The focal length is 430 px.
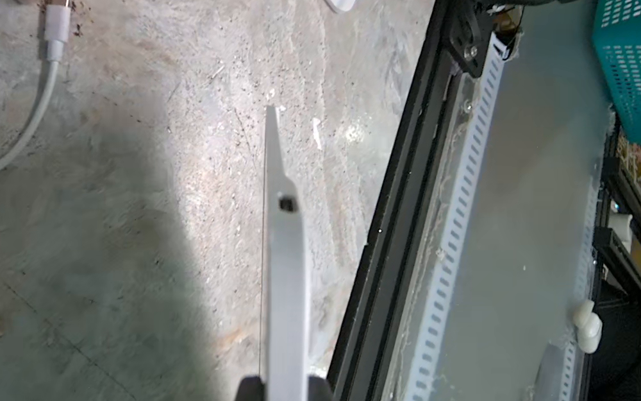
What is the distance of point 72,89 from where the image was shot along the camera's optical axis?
19.4cm

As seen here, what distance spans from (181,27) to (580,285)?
27.60 inches

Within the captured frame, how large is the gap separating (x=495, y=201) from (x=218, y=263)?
350 millimetres

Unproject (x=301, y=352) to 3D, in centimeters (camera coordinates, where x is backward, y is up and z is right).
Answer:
(-7.7, -2.4, -0.4)

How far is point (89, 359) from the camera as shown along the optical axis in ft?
0.702

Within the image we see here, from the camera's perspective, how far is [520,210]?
55.0cm

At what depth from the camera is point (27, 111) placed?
0.600 feet

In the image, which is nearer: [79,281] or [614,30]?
[79,281]

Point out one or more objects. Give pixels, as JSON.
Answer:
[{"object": "white cable plug", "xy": [58, 22]}]

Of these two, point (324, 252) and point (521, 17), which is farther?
point (521, 17)

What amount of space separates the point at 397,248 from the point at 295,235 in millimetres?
312

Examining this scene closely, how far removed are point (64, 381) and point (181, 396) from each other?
6.7 cm

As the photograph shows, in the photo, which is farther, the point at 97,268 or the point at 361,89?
the point at 361,89

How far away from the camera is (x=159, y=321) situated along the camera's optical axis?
23.8 centimetres

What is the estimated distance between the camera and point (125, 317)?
8.85 inches

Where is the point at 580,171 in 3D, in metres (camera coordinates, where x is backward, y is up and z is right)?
(-0.697, 0.046, 0.389)

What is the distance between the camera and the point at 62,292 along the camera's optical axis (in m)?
0.202

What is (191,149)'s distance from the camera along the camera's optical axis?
0.790 feet
